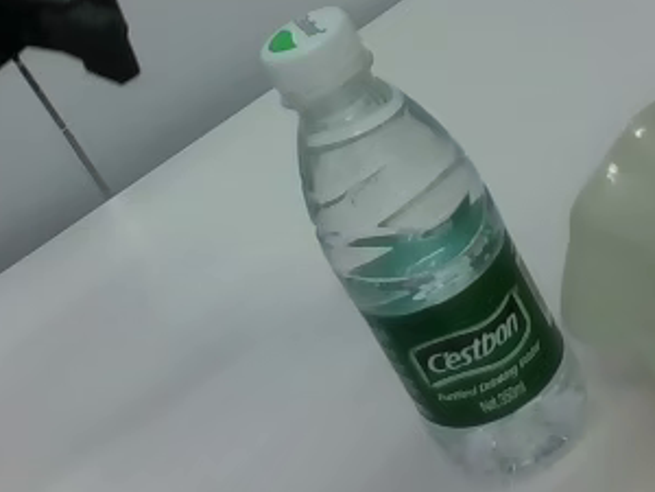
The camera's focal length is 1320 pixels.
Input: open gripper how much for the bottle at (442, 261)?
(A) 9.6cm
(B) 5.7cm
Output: B
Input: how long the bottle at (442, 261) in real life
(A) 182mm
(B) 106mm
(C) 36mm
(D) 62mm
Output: A
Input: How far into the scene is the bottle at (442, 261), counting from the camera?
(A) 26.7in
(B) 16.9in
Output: B
